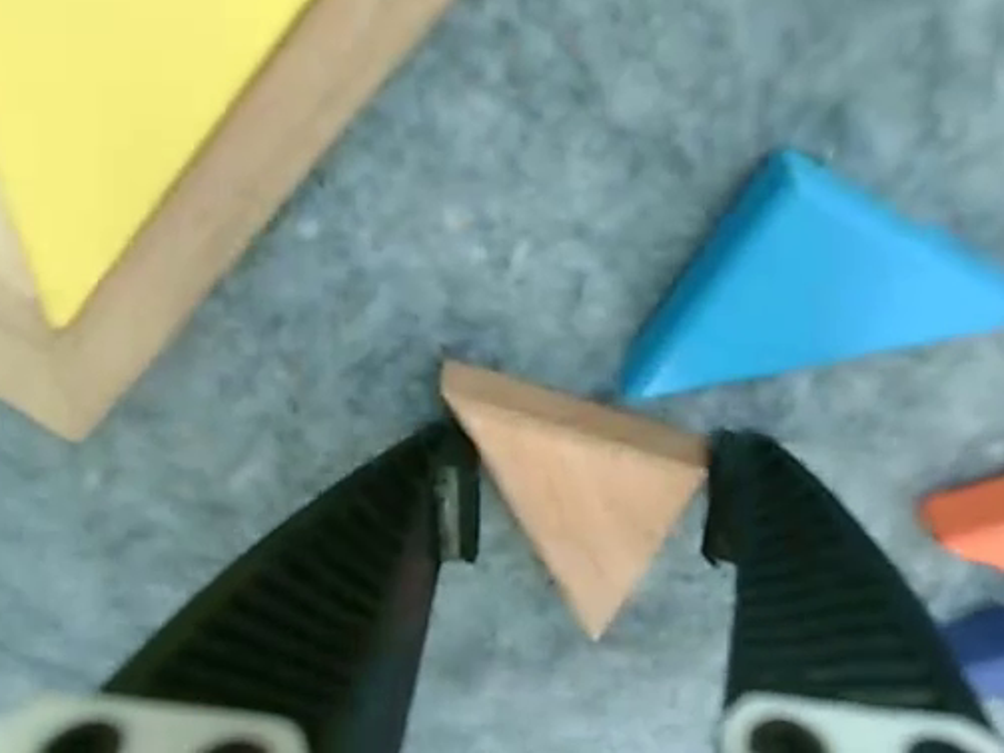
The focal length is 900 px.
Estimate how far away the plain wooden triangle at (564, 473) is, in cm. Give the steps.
Real span ≈ 2.1 cm
Edges: (510, 507), (651, 420)
Span in the image = √((651 - 510)² + (507 - 420)²) = 166 px
Depth = focal length · real span / span in the image = 900 · 2.1 / 166 = 11.4 cm
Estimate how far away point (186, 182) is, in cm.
9.3
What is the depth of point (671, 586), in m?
0.129
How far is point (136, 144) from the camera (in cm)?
9.0
